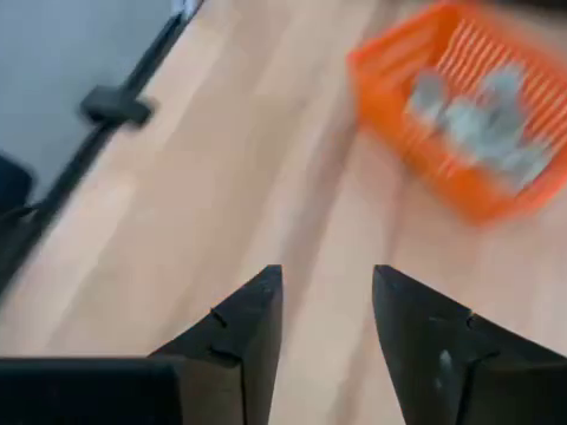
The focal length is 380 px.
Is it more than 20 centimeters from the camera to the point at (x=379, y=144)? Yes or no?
yes
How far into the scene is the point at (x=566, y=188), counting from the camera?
roughly 26.8 centimeters
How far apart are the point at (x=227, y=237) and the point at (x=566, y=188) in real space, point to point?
roughly 24.2 centimeters
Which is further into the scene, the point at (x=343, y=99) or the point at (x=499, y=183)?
the point at (x=343, y=99)
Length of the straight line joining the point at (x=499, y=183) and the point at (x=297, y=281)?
roughly 13.2 centimeters
